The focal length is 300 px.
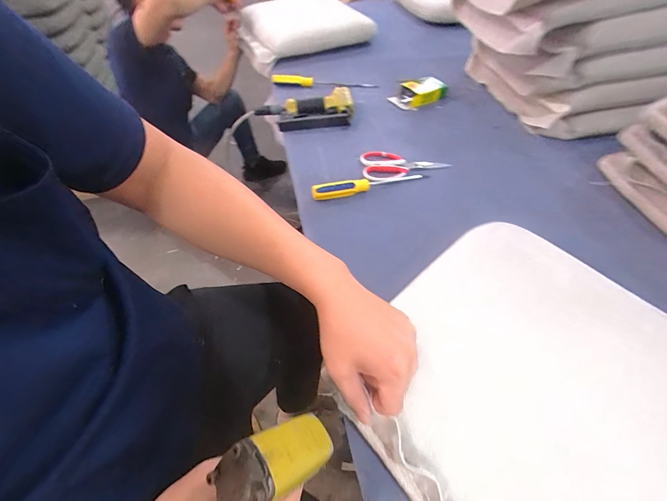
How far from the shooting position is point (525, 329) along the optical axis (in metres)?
0.370

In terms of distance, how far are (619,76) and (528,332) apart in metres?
0.729

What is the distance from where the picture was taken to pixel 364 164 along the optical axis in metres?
0.662

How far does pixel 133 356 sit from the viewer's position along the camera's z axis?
0.291m

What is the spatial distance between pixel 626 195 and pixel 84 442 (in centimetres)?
91.5

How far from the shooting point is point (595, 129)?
758 millimetres

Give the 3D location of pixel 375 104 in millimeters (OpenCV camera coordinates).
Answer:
(120, -416, 861)

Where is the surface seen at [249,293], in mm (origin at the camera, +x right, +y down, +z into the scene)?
(-173, 88, 622)

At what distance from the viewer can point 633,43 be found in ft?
2.281

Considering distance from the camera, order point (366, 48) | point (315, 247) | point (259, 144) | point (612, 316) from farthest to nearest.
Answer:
1. point (259, 144)
2. point (366, 48)
3. point (612, 316)
4. point (315, 247)

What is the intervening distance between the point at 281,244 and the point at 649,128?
2.318ft

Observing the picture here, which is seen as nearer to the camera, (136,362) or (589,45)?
(136,362)

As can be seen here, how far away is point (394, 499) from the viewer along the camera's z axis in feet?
1.056

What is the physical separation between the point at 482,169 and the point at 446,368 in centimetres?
52.7

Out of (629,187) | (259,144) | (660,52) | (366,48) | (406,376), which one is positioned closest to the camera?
(406,376)

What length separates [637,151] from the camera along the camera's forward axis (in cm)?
58.6

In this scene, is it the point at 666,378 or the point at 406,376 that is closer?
the point at 406,376

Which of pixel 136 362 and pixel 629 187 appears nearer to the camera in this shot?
pixel 136 362

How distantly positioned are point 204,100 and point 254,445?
1.643 metres

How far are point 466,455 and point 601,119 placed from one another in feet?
2.841

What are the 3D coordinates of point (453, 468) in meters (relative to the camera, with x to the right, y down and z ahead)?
(0.118, 0.213, 0.296)

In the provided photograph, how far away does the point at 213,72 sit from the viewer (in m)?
1.389

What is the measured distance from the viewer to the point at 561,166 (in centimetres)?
70.9
